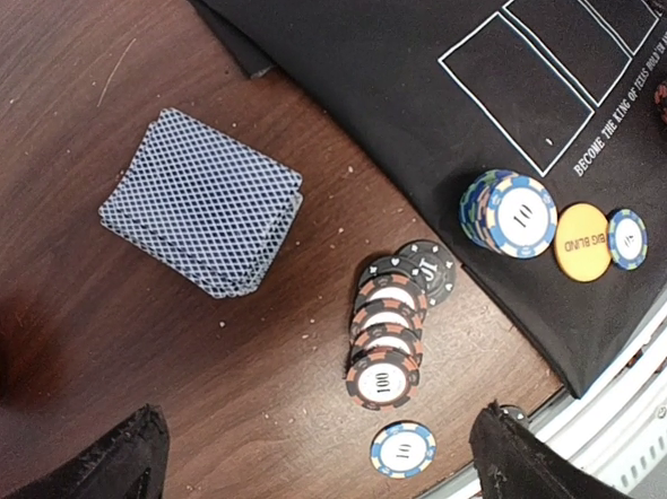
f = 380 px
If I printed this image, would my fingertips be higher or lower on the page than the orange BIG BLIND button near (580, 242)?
lower
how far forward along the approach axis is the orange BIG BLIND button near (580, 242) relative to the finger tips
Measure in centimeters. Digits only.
11.7
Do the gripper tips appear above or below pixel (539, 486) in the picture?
above
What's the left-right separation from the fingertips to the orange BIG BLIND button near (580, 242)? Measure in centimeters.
right 16.0
